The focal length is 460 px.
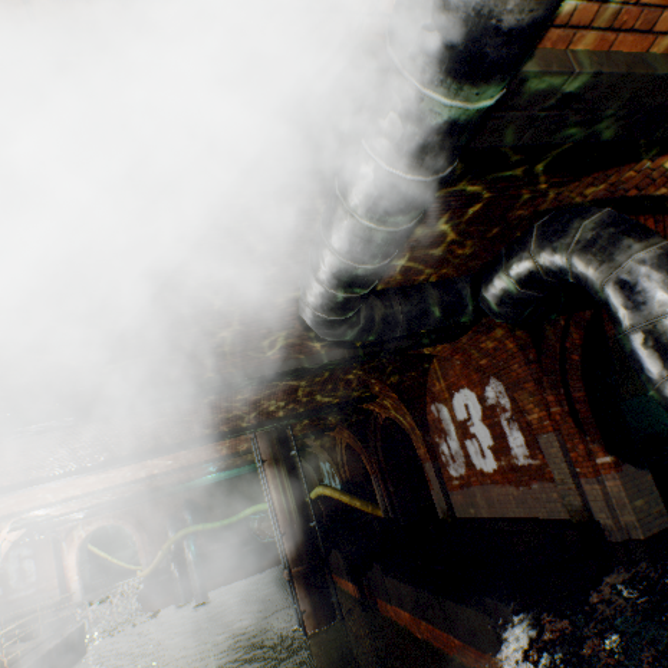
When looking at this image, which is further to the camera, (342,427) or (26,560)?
(26,560)

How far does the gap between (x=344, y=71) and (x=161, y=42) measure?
745 millimetres

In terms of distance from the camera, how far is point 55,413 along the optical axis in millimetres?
5928

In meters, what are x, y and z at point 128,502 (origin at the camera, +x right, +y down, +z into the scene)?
(-10.16, 8.47, 23.13)

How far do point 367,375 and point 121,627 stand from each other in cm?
2249

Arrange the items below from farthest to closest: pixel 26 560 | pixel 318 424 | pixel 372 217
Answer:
pixel 26 560 → pixel 318 424 → pixel 372 217

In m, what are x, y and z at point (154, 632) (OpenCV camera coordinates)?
(-9.36, 15.74, 23.65)

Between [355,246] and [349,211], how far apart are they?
0.31m

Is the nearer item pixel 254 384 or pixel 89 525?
pixel 254 384

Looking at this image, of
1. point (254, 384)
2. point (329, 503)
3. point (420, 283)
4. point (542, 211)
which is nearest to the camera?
point (542, 211)

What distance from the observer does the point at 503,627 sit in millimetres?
6046

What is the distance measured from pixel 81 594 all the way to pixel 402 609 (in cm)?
2331

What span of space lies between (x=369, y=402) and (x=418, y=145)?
1106 centimetres

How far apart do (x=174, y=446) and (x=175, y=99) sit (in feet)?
32.4

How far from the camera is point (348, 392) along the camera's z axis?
11672 millimetres

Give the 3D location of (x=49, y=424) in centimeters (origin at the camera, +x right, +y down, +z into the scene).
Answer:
(-355, 117, 598)

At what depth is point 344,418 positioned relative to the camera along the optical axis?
15928 mm

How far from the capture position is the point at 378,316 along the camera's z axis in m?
5.34

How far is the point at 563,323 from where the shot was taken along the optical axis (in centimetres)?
702

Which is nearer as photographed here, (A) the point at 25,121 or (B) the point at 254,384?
(A) the point at 25,121

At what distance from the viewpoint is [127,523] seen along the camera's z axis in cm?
2717

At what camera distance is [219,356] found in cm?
616

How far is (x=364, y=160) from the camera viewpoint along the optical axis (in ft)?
8.74
